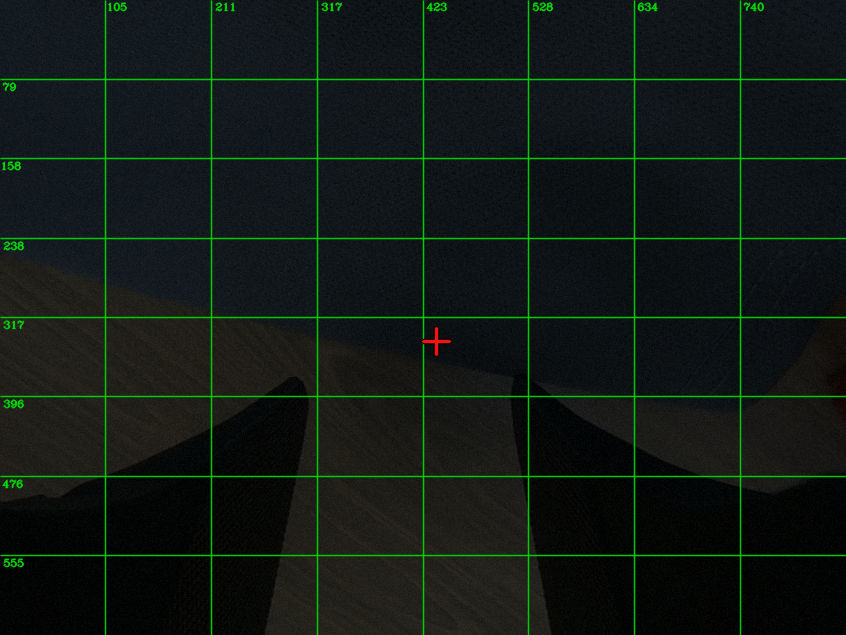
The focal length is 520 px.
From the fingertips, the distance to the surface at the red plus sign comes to 1.6 cm.
